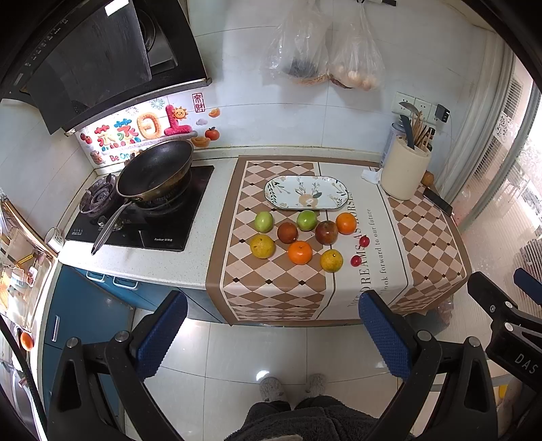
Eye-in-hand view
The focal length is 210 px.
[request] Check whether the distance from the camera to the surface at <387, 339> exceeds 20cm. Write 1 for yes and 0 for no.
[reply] 0
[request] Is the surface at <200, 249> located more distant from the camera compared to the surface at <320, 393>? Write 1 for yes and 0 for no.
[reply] 0
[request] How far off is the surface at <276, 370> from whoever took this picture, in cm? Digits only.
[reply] 98.2
